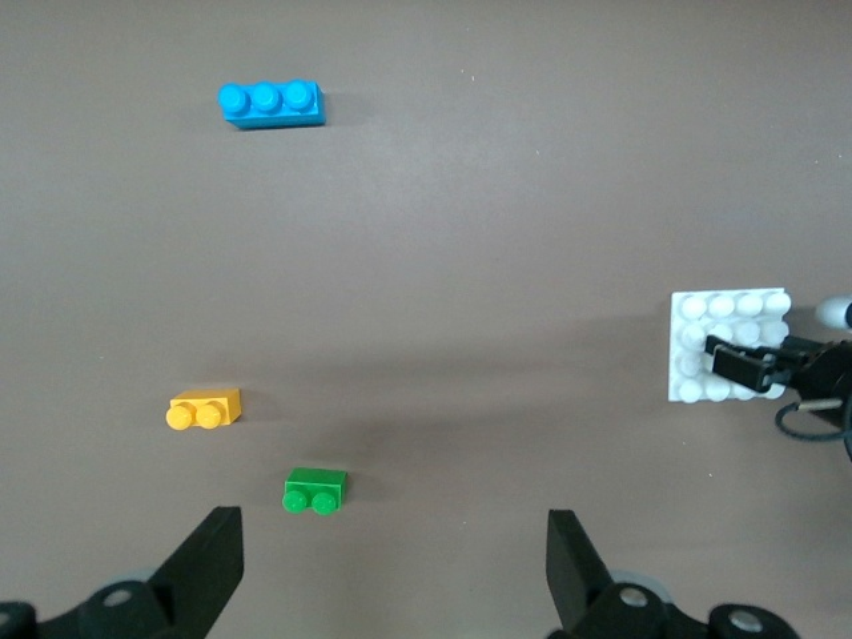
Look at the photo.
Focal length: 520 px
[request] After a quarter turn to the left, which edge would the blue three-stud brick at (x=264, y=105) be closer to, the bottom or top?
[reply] Bottom
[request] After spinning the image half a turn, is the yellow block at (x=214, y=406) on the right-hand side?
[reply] Yes
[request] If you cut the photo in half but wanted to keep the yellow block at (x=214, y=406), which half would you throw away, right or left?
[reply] Right
